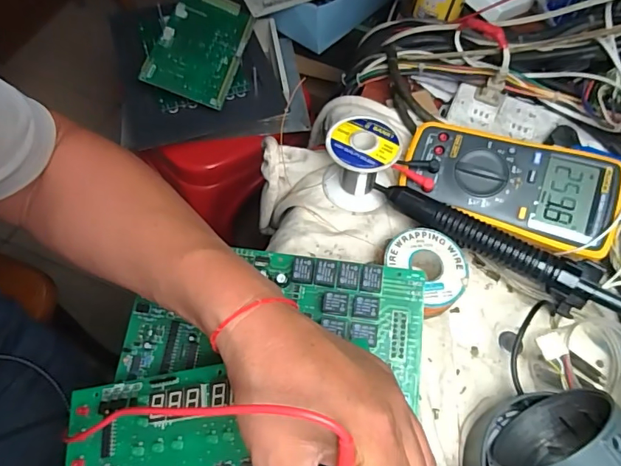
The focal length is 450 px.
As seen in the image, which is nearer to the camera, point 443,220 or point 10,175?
point 10,175

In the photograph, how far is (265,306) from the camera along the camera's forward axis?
254mm

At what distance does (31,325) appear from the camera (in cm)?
48.7

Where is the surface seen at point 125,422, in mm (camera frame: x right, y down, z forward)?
(-129, 131, 320)

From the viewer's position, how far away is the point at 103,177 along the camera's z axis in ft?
0.989

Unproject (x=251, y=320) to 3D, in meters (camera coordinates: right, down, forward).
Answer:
(-0.033, 0.047, 0.249)

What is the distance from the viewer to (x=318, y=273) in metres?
0.353

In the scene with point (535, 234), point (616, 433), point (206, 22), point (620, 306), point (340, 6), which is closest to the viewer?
point (616, 433)

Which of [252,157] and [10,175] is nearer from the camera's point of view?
[10,175]

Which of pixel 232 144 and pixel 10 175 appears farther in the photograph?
pixel 232 144

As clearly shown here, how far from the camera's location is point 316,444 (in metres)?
0.225

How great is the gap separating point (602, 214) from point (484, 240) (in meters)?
0.105

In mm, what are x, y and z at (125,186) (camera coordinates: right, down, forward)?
(-125, -31, 299)

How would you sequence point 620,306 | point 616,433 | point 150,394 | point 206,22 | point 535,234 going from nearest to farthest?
1. point 616,433
2. point 150,394
3. point 620,306
4. point 535,234
5. point 206,22

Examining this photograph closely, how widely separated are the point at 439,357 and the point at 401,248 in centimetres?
9.2

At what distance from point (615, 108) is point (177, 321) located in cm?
47.3

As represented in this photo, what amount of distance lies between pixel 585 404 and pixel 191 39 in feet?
2.066

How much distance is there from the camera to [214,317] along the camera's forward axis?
0.823ft

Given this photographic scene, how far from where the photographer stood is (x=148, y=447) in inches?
12.22

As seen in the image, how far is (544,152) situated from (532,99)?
13.1 cm

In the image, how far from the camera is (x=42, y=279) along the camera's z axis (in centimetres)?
63.2

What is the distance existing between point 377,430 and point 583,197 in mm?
299

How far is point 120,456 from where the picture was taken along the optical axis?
31.1cm
